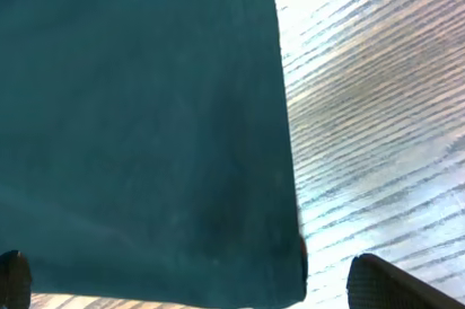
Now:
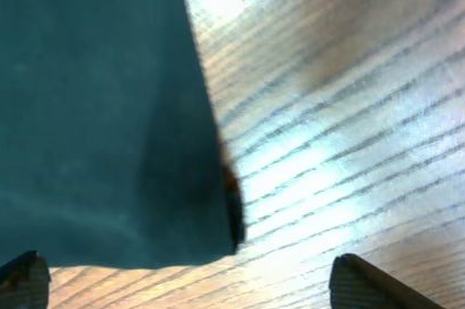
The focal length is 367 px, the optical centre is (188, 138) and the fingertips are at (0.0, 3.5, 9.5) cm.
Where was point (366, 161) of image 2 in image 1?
[396, 254]
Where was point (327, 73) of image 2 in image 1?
[369, 188]
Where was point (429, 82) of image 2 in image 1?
[442, 202]
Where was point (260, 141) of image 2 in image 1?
[317, 230]
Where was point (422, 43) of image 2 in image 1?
[436, 176]
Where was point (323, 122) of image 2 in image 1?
[364, 221]
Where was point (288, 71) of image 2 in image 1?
[341, 184]
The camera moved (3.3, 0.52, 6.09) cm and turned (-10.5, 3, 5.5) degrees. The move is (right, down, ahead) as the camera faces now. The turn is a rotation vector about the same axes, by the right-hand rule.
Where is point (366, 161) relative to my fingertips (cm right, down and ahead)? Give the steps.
Match in image 1: (396, 254)
Lens distortion: small
Corrected for the turn = (396, 254) rotated by (10.5, -3, -5.5) degrees = (371, 163)
Shift in x = 371 - 366 = 5 px, too small to triangulate
Depth by eye ≈ 13.8 cm
Right of the camera = (x - centre x) * depth / focal length = (366 - 188) * 13.8 / 367 = 6.7 cm
Down from the camera = (y - centre y) * depth / focal length = (161 - 138) * 13.8 / 367 = 0.9 cm
Offset = (right, down, depth) - fingertips = (6.7, 0.9, 13.8) - (0.0, 3.5, 9.5) = (6.7, -2.6, 4.3) cm
Would the fingertips close on that exact spot? no
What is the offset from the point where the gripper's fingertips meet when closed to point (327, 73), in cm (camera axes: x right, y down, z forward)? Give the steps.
Match in image 1: (369, 188)
Lens distortion: small
Corrected for the turn = (369, 188) rotated by (10.5, -3, -5.5) degrees = (346, 104)
Shift in y = 104 - 73 = 31 px
Pixels from centre = 104 - 138 = -34 px
Depth = (focal length * move down - pixels from centre * move ahead) / shift = (367 * 0.52 - (-34) * 6.09) / 31 = (190.84 - (-207.06)) / 31 = 397.9 / 31 = 12.8 cm
Right of the camera = (x - centre x) * depth / focal length = (327 - 188) * 12.8 / 367 = 4.8 cm
Down from the camera = (y - centre y) * depth / focal length = (73 - 138) * 12.8 / 367 = -2.3 cm
Offset = (right, down, depth) - fingertips = (4.8, -2.3, 12.8) - (0.0, 3.5, 9.5) = (4.8, -5.8, 3.3) cm
Would the fingertips close on that exact spot? no
